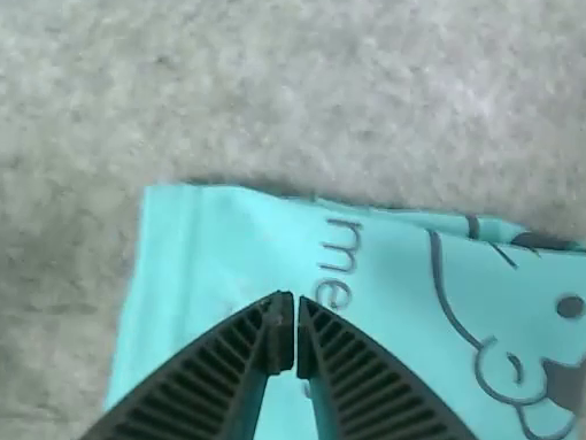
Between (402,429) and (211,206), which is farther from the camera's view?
(211,206)

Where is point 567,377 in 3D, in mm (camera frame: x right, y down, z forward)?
(101, 58, 190)

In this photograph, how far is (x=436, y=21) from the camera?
0.202 meters

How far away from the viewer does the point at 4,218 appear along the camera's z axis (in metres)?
0.212

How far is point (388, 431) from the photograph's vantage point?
8.6 cm

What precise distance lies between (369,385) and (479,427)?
115mm

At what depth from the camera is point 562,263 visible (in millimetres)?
189

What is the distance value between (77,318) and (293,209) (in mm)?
100

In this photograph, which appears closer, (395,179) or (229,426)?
(229,426)

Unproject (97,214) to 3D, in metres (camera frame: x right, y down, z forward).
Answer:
(-0.078, -0.002, 0.212)

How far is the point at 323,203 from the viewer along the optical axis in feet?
0.653

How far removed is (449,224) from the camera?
0.645 ft

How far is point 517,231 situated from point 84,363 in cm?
18.0

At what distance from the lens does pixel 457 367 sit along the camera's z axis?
189 millimetres

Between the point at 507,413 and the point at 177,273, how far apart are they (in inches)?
5.22

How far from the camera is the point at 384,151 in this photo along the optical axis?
0.201 metres

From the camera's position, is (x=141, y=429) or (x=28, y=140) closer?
(x=141, y=429)

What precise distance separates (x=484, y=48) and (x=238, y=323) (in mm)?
152

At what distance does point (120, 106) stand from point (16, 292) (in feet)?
0.280

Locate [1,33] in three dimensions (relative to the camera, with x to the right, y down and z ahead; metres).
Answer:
(-0.111, -0.071, 0.204)

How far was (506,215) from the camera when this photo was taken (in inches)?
7.99
